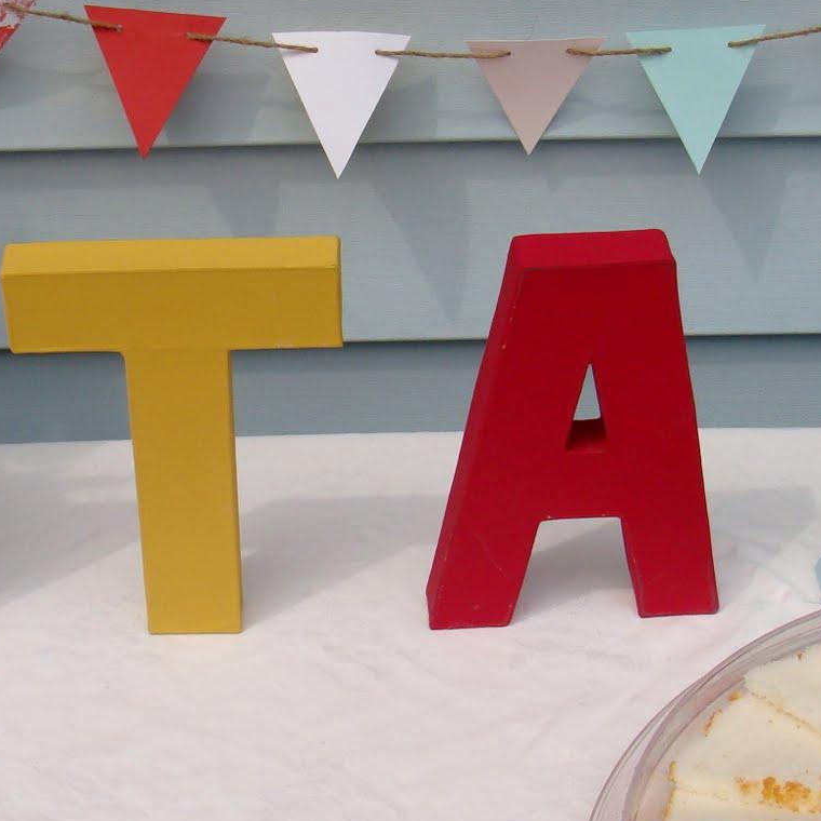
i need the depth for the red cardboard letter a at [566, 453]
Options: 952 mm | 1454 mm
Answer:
952 mm
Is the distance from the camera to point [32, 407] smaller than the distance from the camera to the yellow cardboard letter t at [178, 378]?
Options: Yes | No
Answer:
No
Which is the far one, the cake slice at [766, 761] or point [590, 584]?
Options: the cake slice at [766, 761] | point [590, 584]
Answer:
point [590, 584]
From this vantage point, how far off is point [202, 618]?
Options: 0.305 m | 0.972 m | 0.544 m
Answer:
0.972 m
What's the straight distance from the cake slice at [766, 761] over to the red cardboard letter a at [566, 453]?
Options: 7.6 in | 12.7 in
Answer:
7.6 in
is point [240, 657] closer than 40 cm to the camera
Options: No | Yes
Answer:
No
